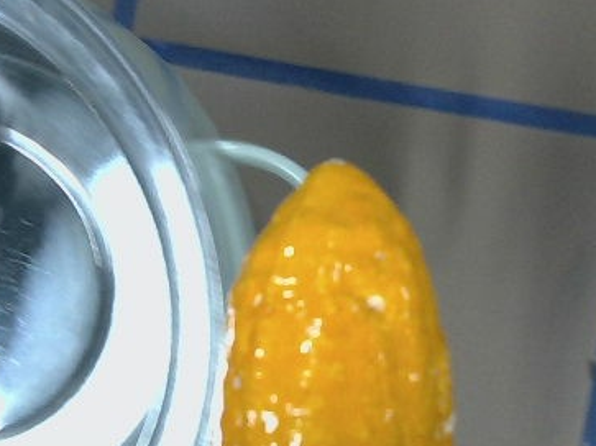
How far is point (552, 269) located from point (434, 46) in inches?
4.50

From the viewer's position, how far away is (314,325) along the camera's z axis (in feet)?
0.38

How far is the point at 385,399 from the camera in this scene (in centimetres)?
11.6

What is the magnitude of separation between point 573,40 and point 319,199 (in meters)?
0.26

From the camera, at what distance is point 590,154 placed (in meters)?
0.35

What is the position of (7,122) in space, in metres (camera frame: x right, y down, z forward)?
(-0.115, -0.040, 0.298)

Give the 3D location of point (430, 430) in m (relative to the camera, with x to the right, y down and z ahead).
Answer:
(0.021, 0.033, 0.119)

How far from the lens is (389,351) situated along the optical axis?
0.12 metres

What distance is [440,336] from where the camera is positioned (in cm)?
12.7

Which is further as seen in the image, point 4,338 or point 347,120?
point 347,120

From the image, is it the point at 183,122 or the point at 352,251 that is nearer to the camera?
the point at 352,251

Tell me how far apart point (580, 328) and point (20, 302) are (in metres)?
0.25

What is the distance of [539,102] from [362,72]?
8.1 centimetres

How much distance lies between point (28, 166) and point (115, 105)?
0.352ft

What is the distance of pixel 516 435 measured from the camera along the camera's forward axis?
1.151 feet

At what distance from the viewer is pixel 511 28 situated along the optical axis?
34.4 cm

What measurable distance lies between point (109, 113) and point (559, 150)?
215mm

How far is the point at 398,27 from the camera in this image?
13.54 inches

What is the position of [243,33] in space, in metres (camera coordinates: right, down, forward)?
(-0.025, -0.085, 0.344)

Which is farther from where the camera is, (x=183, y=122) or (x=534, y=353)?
(x=534, y=353)

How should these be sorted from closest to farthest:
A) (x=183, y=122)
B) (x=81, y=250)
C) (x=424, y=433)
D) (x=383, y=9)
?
(x=424, y=433) < (x=183, y=122) < (x=81, y=250) < (x=383, y=9)

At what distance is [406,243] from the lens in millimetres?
128

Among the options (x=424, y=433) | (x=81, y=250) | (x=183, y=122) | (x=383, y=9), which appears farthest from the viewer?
(x=383, y=9)
